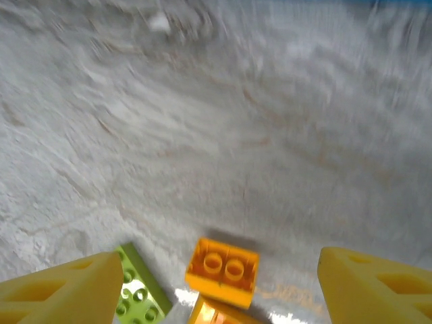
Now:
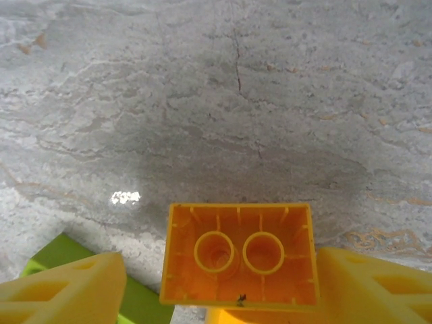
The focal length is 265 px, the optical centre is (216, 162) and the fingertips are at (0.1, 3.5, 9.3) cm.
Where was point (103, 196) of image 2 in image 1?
[162, 228]
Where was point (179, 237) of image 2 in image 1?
[198, 254]
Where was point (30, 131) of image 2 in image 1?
[142, 186]
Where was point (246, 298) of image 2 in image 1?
[223, 282]
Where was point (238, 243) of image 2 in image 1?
[224, 263]
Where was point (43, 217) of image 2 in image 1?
[125, 230]
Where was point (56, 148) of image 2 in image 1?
[150, 197]
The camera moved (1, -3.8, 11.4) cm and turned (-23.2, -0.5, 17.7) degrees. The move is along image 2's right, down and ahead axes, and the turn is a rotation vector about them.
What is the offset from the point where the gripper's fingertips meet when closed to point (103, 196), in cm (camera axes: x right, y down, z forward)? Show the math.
Match in image 1: (162, 228)
Lens distortion: small
Corrected for the turn = (162, 228) rotated by (23.2, 0.5, -17.7) degrees = (171, 133)
Disparity in x = 171 - 103 = 68 px
Pixels from centre = 171 - 216 = -45 px
Depth = (focal length · move right - pixels from centre · move ahead) / disparity = (265 · 1 - (-45) · 11.4) / 68 = (265 - (-513)) / 68 = 778 / 68 = 11.4 cm
Right of the camera = (x - centre x) · depth / focal length = (103 - 216) · 11.4 / 265 = -4.9 cm
Down from the camera = (y - centre y) · depth / focal length = (196 - 162) · 11.4 / 265 = 1.5 cm
Offset = (right, down, depth) - fingertips = (-4.9, 1.5, 11.4) - (0.1, 3.5, 9.3) = (-5.0, -2.0, 2.1) cm
Is that point where the fingertips would close? no
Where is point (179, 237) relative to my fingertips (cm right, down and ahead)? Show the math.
Match in image 1: (198, 254)
Lens distortion: small
Corrected for the turn = (198, 254) rotated by (23.2, 0.5, -17.7) degrees = (212, 146)
Disparity in y = 146 - 237 = -91 px
Pixels from centre = 146 - 162 = -16 px
Depth = (focal length · move down - pixels from centre · move ahead) / disparity = (265 · (-3.8) - (-16) · 11.4) / (-91) = (-1007 - (-182.4)) / (-91) = -824.6 / (-91) = 9.1 cm
Right of the camera = (x - centre x) · depth / focal length = (179 - 216) · 9.1 / 265 = -1.3 cm
Down from the camera = (y - centre y) · depth / focal length = (237 - 162) · 9.1 / 265 = 2.6 cm
Offset = (right, down, depth) - fingertips = (-1.3, 2.6, 9.1) - (0.1, 3.5, 9.3) = (-1.4, -0.9, -0.2) cm
Is that point where the fingertips would close? yes
